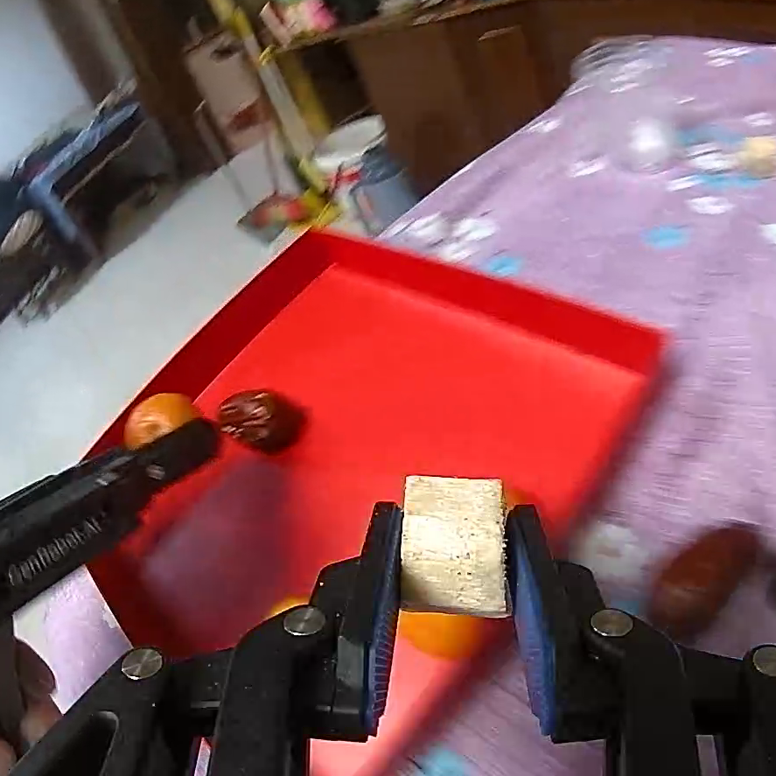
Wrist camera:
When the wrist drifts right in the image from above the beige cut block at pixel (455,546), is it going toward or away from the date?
Away from
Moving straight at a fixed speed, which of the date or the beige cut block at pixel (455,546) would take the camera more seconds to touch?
The date
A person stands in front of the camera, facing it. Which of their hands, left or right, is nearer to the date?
Right
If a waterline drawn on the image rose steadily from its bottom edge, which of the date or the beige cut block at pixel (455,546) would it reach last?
The date
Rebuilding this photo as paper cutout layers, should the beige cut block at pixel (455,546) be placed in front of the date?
Yes
